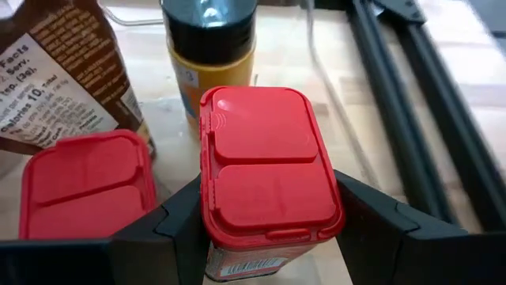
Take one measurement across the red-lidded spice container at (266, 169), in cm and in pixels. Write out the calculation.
Physical size ≈ 4.5 cm
Opposite edges: (201, 185), (334, 176)
Size in pixels = √((334 − 201)² + (185 − 176)²) = 133 px
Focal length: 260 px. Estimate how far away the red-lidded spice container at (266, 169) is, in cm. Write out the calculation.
Distance from the camera = focal length × physical size ÷ size in pixels = 260 × 4.5 ÷ 133 = 8.8 cm
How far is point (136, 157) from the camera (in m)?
0.107
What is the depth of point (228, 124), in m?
0.090
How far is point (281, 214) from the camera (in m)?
0.076
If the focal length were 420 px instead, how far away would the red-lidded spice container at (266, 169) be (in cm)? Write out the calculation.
Distance from the camera = focal length × physical size ÷ size in pixels = 420 × 4.5 ÷ 133 = 14.2 cm
